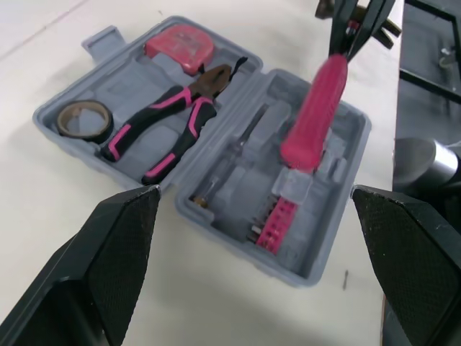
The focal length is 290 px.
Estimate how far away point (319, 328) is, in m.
0.192
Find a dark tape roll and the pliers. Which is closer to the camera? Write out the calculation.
Dark tape roll: pixel (73, 109), depth ≈ 23.1 cm
Pliers: pixel (199, 95), depth ≈ 25.9 cm
Depths: 23.1 < 25.9
Closer: dark tape roll
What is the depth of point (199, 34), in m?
0.297
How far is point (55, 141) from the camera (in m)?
0.212
